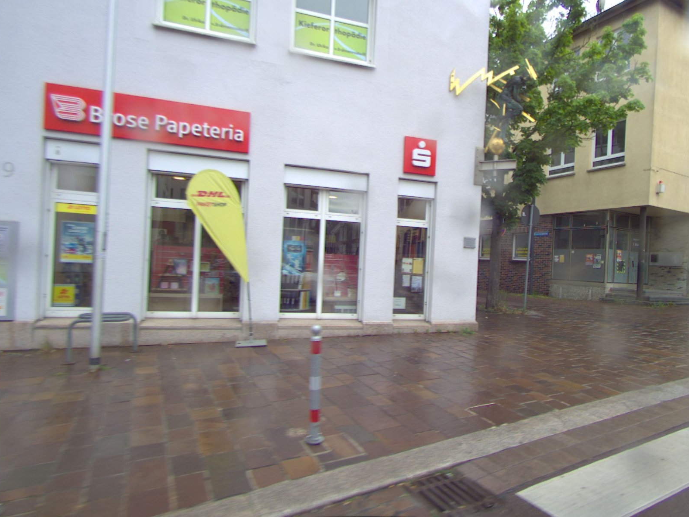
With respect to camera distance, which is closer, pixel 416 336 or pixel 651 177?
pixel 416 336

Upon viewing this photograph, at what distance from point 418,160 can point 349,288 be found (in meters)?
2.70

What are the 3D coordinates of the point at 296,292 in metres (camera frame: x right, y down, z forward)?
(-0.87, 0.61, 7.90)

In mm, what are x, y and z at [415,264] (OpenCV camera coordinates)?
(1415, 112, 8320)

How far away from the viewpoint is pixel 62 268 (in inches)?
286

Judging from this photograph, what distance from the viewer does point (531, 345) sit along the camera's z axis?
6.82 metres

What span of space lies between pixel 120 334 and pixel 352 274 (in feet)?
13.5

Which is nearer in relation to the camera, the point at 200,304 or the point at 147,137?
the point at 147,137

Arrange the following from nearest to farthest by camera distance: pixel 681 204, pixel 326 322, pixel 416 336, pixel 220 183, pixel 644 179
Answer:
1. pixel 220 183
2. pixel 326 322
3. pixel 416 336
4. pixel 644 179
5. pixel 681 204

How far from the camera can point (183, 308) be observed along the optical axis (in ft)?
23.7

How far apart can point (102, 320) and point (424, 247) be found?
5602mm

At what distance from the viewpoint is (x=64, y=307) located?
6.82 meters

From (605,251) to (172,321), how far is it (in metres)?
15.6

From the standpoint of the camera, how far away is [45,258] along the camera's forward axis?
6.74 metres

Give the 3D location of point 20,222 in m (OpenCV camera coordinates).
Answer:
(-4.68, -0.50, 6.44)

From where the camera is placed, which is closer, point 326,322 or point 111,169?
point 111,169

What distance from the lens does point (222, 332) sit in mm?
7119

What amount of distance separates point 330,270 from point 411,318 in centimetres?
180

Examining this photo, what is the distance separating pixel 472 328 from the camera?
813 centimetres

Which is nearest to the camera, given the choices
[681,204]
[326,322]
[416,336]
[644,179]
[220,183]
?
[220,183]

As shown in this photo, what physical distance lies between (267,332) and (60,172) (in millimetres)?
4824

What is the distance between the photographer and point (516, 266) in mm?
19211

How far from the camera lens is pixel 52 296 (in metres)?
6.81
